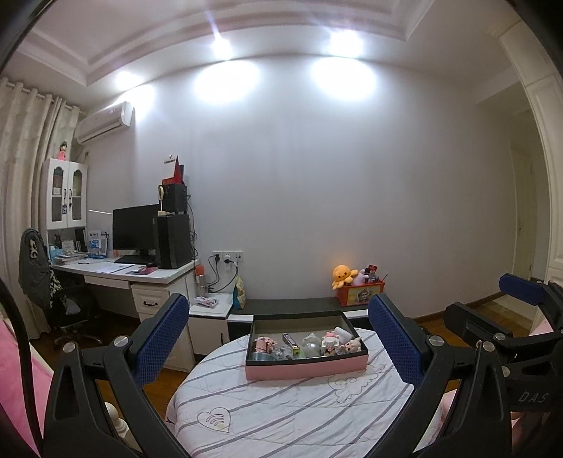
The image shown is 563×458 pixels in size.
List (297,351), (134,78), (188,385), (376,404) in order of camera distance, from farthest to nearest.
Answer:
1. (134,78)
2. (297,351)
3. (188,385)
4. (376,404)

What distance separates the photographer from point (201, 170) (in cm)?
160.0

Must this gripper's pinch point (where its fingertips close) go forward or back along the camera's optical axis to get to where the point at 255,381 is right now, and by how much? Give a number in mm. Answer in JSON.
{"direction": "forward", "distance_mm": 262}

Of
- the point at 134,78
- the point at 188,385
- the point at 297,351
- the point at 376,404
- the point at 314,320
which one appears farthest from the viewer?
the point at 134,78

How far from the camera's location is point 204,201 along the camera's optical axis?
161.1 cm

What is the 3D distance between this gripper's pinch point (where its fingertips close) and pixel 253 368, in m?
0.37

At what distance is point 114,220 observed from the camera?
1496 mm

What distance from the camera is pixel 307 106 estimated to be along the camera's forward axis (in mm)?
1546

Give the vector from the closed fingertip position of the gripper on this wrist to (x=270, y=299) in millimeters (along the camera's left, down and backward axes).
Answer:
(45, 490, -1511)

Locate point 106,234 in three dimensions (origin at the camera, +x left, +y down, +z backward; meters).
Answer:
(1.674, 0.025, -1.659)

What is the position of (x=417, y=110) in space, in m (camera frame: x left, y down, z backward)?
(-1.355, -1.161, -1.504)

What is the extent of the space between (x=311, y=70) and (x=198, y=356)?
2512mm

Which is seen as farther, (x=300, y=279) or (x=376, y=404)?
(x=300, y=279)

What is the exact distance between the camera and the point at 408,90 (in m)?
1.49

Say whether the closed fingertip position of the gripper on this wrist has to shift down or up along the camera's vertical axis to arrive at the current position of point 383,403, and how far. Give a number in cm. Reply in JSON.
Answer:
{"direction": "down", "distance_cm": 29.2}

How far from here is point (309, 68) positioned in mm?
1519

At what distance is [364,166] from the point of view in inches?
61.40

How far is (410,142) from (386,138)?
0.25m

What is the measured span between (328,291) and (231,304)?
75.0 centimetres

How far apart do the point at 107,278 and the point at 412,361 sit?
63.88 inches

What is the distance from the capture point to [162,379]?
1.06 meters

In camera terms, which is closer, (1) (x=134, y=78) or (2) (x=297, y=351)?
(2) (x=297, y=351)

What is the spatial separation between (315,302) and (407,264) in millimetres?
867

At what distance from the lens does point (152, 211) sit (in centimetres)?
147.9

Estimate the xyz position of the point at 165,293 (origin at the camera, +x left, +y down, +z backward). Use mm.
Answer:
(648, 358, -1118)

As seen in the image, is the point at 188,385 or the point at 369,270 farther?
the point at 369,270

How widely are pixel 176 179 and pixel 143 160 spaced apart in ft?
2.02
